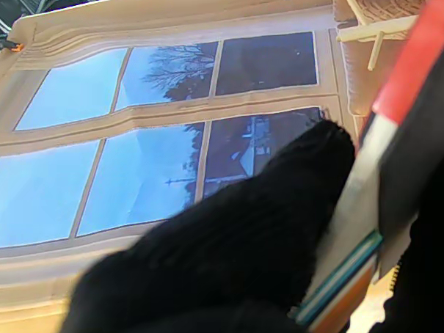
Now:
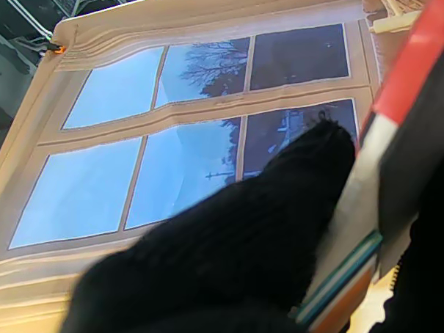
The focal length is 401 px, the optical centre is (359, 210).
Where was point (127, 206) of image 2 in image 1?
[80, 212]
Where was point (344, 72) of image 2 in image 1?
[312, 80]
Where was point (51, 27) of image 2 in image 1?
[10, 24]
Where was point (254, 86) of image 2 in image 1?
[220, 92]
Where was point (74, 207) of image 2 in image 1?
[23, 213]
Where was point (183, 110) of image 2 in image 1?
[144, 113]
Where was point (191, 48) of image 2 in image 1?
[155, 51]
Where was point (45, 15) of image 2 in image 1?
[7, 12]
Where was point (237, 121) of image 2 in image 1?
[200, 126]
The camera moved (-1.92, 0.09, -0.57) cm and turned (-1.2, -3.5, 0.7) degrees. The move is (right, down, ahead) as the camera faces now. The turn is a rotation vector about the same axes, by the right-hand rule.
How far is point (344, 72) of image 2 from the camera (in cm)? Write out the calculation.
Match in image 1: (312, 80)
Lens distortion: small
With the camera's turn undone = (312, 80) rotated by (1.2, 3.5, -0.7) degrees = (335, 72)
Disparity in x = 335 − 344 = -9 px, too small to triangulate
Depth ≈ 84.9 cm
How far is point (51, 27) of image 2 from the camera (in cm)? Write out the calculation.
Match in image 1: (10, 24)
Lens distortion: too large to triangulate
Depth ≈ 262.3 cm
